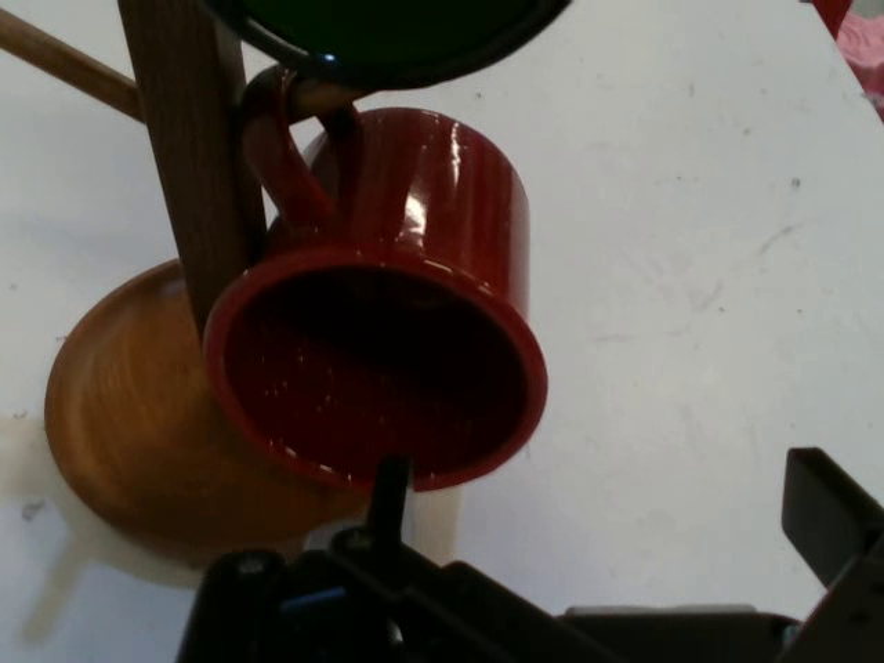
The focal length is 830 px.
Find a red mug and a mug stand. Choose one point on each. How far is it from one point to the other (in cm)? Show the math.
Red mug: pixel (376, 339), depth ≈ 31.1 cm
Mug stand: pixel (148, 452), depth ≈ 30.5 cm
Difference in the image plane ≈ 9.2 cm
Depth difference = 31.1 − 30.5 = 0.6 cm
Straight-line distance = √(difference in the image plane² + depth difference²) = √(9.2² + 0.6²) = 9.2 cm
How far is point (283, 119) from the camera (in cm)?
21.8
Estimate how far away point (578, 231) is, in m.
0.42
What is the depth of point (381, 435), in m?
0.28
